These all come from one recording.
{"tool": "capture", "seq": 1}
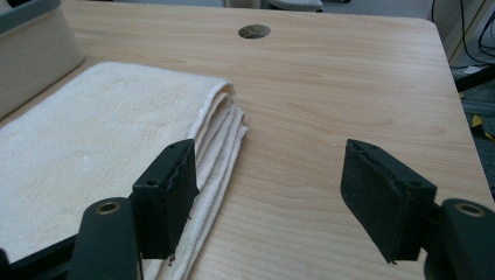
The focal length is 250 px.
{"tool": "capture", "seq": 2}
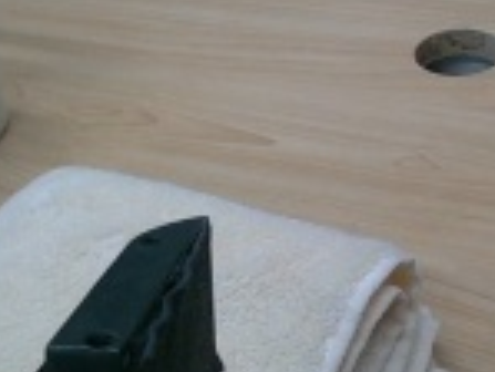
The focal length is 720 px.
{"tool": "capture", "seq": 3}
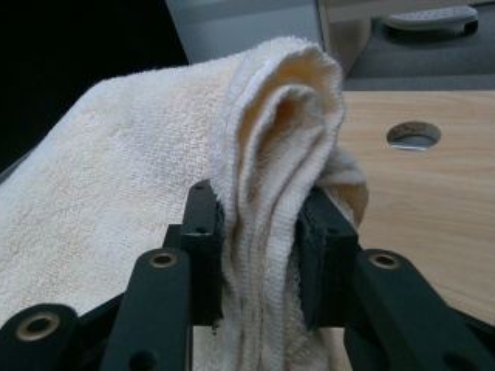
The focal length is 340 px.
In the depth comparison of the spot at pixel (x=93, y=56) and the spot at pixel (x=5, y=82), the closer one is the spot at pixel (x=5, y=82).
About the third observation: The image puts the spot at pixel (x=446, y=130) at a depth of 0.348 metres.
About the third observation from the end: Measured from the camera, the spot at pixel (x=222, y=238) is 0.172 metres away.
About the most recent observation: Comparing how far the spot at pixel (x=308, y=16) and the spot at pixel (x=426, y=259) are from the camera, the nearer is the spot at pixel (x=426, y=259).
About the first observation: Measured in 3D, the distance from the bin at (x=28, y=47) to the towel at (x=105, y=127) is 0.199 metres.
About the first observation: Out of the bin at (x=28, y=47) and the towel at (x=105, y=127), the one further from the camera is the bin.
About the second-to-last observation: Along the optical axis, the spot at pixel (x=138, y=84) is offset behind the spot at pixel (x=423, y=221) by 0.135 metres.
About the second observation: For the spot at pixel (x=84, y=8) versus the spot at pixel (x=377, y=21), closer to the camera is the spot at pixel (x=377, y=21).
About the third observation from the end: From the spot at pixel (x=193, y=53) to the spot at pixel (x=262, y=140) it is 0.194 metres.
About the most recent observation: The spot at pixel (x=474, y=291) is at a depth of 0.232 metres.
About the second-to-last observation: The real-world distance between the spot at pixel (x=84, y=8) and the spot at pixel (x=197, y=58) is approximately 0.128 metres.
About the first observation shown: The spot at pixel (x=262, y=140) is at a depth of 0.230 metres.
